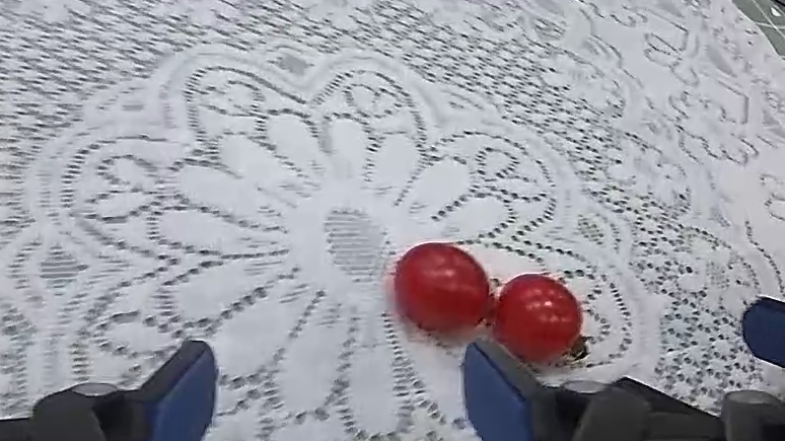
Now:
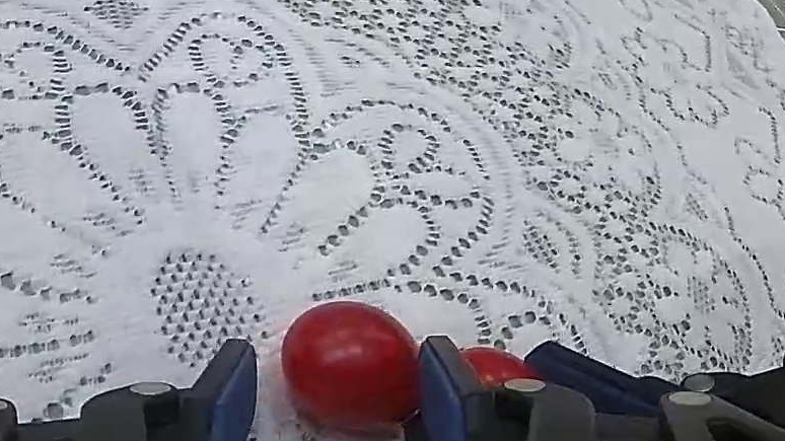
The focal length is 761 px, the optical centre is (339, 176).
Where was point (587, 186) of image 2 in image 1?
[629, 196]
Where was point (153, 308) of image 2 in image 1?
[325, 239]
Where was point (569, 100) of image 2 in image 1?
[620, 139]
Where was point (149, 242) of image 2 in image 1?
[322, 202]
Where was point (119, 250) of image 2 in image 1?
[302, 205]
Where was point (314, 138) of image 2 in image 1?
[430, 152]
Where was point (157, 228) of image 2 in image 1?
[327, 195]
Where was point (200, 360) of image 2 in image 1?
[354, 272]
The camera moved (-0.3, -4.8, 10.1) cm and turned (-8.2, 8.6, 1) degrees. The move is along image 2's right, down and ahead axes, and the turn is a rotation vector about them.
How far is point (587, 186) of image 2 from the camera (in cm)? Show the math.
In image 1: (629, 196)
Lens distortion: too large to triangulate
Depth ≈ 26.7 cm
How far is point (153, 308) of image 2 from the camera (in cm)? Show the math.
In image 1: (325, 239)
Lens distortion: small
With the camera's turn undone = (325, 239) rotated by (8.2, -8.6, -1) degrees = (210, 131)
Parallax in y = 131 − 308 = -177 px
Pixels from centre = 131 − 176 = -45 px
Depth = (focal length × move down − pixels from centre × move ahead) ÷ parallax = (761 × (-4.8) − (-45) × 10.1) ÷ (-177) = (-3652.8 − (-454.5)) ÷ (-177) = -3198.3 ÷ (-177) = 18.1 cm
